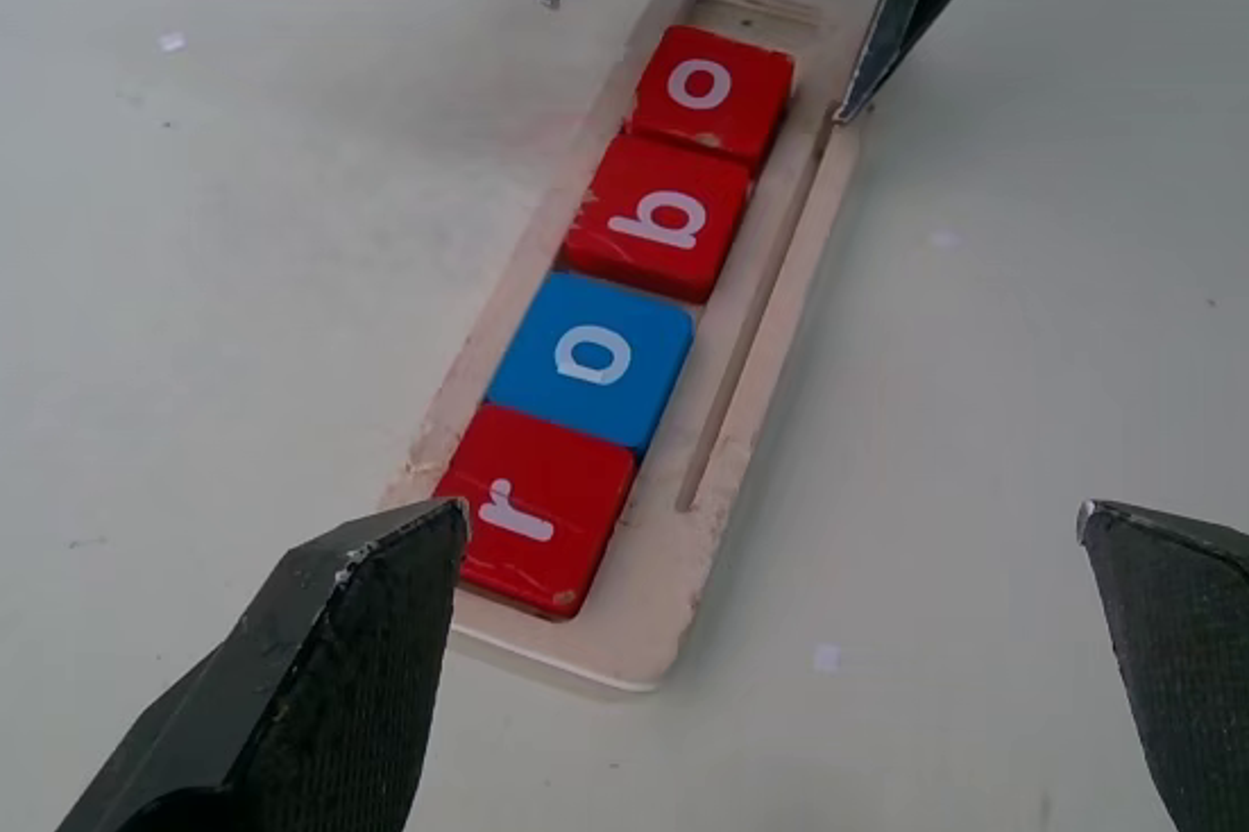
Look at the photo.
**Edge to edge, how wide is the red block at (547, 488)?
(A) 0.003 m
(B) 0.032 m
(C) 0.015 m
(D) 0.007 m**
(B)

